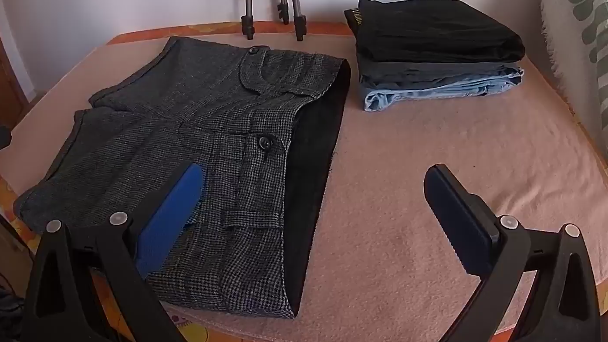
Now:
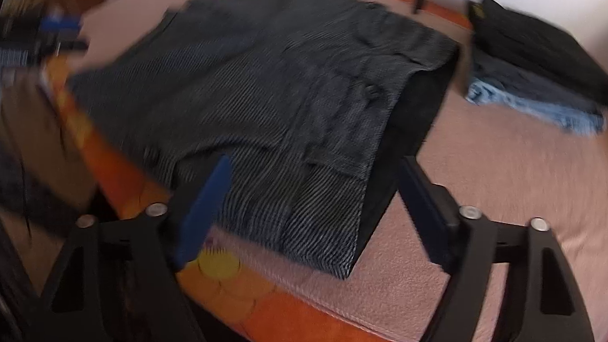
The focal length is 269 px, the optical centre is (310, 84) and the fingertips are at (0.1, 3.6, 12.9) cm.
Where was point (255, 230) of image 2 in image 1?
[199, 300]
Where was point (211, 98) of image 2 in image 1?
[130, 194]
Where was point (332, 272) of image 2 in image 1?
[279, 316]
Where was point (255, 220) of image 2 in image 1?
[195, 292]
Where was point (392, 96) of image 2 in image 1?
[284, 139]
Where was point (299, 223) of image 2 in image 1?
[230, 284]
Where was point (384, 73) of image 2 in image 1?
[272, 119]
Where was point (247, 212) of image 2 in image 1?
[185, 287]
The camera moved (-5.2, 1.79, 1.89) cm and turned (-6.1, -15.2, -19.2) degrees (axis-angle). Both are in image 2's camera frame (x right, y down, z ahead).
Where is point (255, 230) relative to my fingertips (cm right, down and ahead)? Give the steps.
Same point in image 1: (199, 300)
Lens distortion: too large to triangulate
Estimated depth ≈ 17.5 cm
Right of the camera ≈ -4.1 cm
Down from the camera ≈ 10.7 cm
Offset = (right, down, depth) - fingertips = (-4.1, 10.7, 17.5) - (0.1, 3.6, 12.9) = (-4.2, 7.1, 4.6) cm
Would the fingertips close on that exact spot? no
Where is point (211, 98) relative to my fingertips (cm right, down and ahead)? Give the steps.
Same point in image 1: (130, 194)
Lens distortion: too large to triangulate
Estimated depth ≈ 26.4 cm
Right of the camera ≈ -10.3 cm
Down from the camera ≈ 1.4 cm
Offset = (right, down, depth) - fingertips = (-10.3, 1.4, 26.4) - (0.1, 3.6, 12.9) = (-10.4, -2.2, 13.5) cm
Would the fingertips close on that exact spot? no
